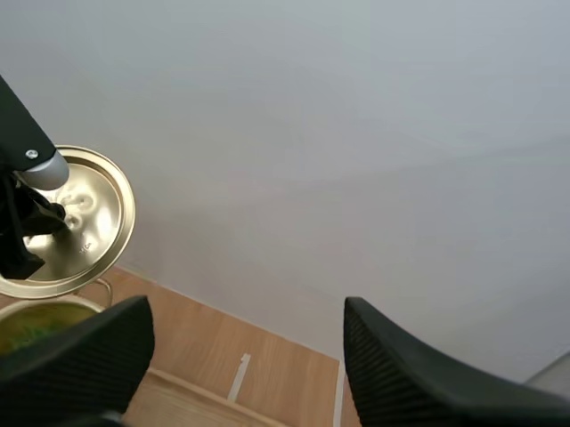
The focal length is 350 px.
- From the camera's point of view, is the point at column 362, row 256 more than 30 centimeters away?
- Yes
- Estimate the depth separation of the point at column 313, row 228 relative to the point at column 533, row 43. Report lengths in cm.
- 16.7 centimeters
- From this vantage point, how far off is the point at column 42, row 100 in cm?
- 45.6 centimeters
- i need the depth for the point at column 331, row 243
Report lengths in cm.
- 47.6 centimeters
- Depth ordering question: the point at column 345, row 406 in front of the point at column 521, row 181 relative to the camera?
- No
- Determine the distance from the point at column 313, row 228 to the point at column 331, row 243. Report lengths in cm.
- 3.4 centimeters
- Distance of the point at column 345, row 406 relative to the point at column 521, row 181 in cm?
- 41.3 centimeters
